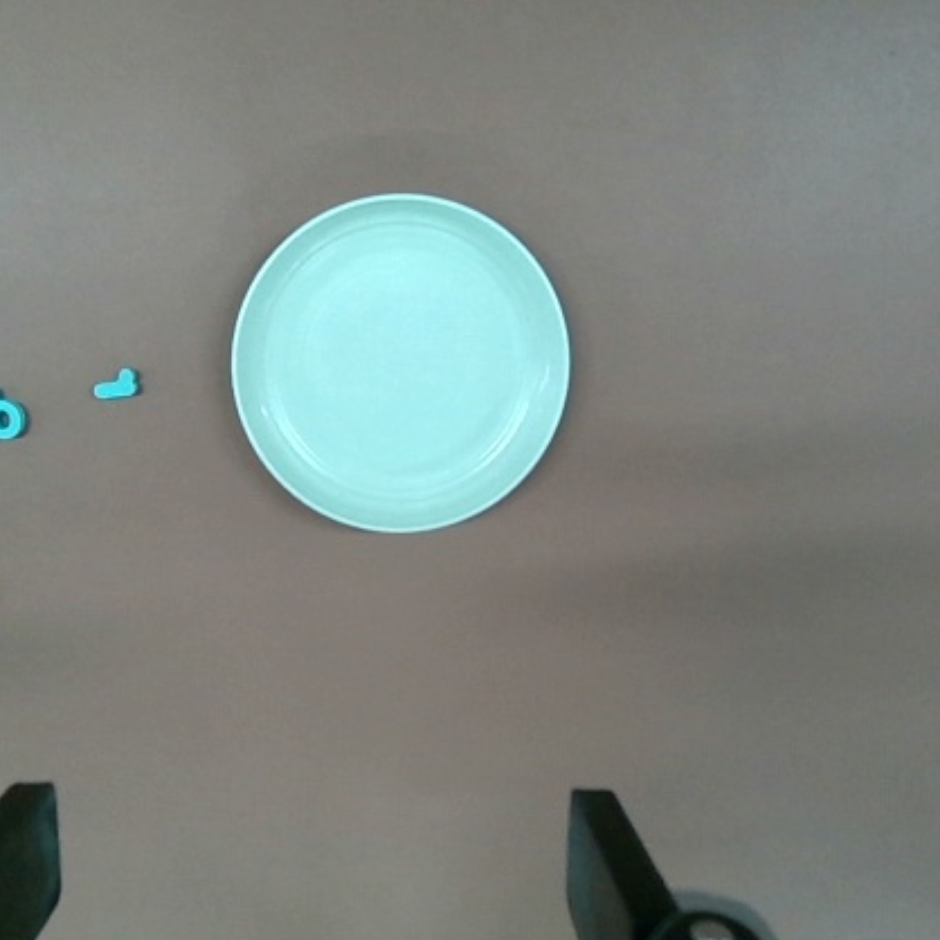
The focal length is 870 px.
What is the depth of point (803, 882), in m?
0.612
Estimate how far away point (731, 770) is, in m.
0.594
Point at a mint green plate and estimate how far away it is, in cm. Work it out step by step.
Pixel: (401, 336)
Edges: (232, 364), (567, 364)
Size in the image = 567 − 232 = 335 px
Actual size ≈ 19.7 cm
Distance from the camera = focal length × actual size / size in the image = 870 × 19.7 / 335 = 51.2 cm
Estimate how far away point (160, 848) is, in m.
0.611
